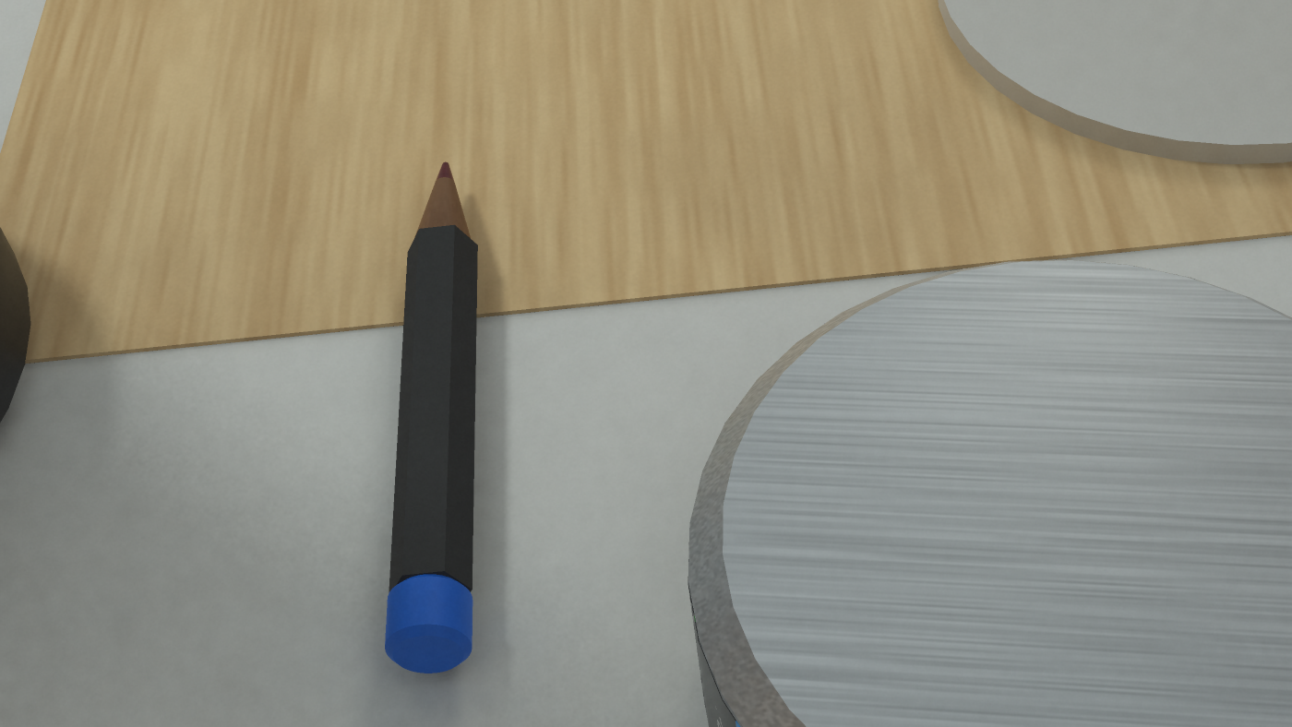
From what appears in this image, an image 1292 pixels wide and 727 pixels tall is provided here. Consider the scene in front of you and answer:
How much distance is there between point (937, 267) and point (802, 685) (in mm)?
99

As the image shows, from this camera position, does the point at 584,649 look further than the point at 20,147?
No

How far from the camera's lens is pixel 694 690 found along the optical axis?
0.21 metres

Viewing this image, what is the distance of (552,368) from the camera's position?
24.9 cm

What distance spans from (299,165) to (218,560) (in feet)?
0.26

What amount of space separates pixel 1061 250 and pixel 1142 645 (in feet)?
0.31

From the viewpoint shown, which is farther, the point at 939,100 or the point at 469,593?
the point at 939,100

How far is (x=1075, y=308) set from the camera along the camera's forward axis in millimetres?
200

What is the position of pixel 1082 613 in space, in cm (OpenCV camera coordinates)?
(4.4, 2.5, 17.3)

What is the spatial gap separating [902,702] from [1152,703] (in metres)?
0.02

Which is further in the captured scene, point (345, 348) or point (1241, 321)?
point (345, 348)

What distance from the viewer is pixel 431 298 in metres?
0.24

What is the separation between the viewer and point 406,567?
0.704 feet

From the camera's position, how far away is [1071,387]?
0.19 metres

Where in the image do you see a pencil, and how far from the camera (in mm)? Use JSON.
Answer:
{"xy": [436, 445], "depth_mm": 227}

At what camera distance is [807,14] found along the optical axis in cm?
29.6

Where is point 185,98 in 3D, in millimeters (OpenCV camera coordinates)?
(-80, -46, 297)

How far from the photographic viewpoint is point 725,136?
0.28 metres
